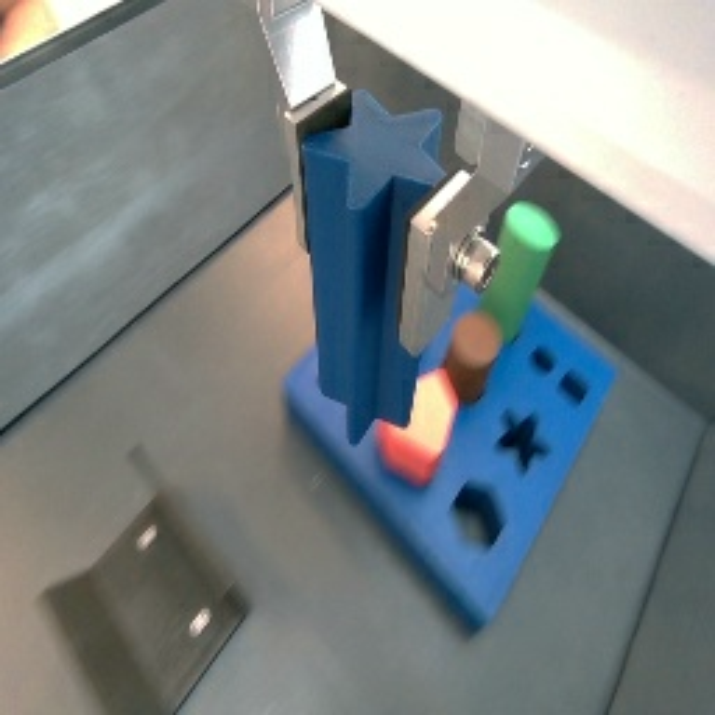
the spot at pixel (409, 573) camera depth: 38.3 centimetres
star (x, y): (358, 280)
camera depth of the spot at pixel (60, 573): 37.8 centimetres
